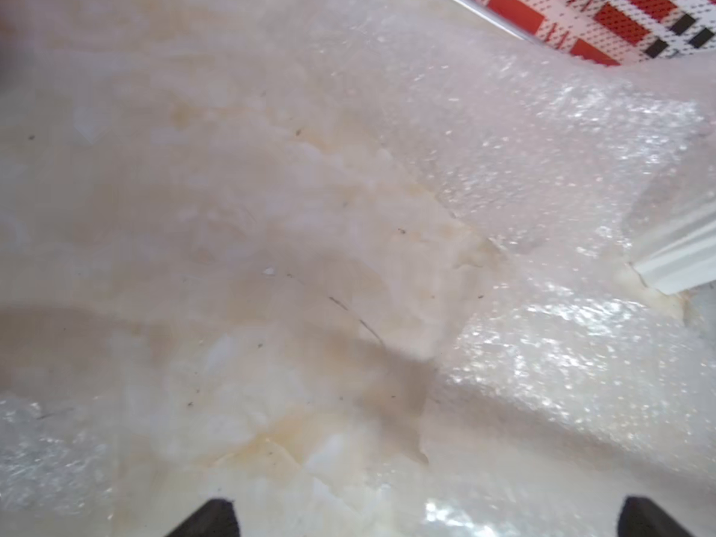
Operator: So how far away from us is the surface at 362,349 in this picture? Use centimeters.
Robot: about 26.1cm
Operator: How far back from the lens is the surface at 431,528? Use centimeters.
Robot: about 23.6cm
Operator: Am I right that the surface at 17,259 is closer to the camera than the surface at 593,94, or not?
Robot: yes
Operator: I want to know how far the surface at 17,259 is from the surface at 53,272. Use centimeters.
Robot: about 1.6cm
Operator: distance from camera to the surface at 638,397? Use centimeters.
Robot: about 30.6cm
Operator: is the surface at 53,272 more distant from the lens than the surface at 539,145
Robot: no
